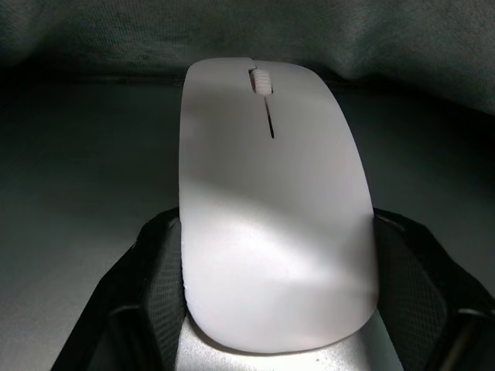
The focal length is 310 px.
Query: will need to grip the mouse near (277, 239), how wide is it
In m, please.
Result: 0.058 m
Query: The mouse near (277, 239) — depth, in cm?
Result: 8.4 cm
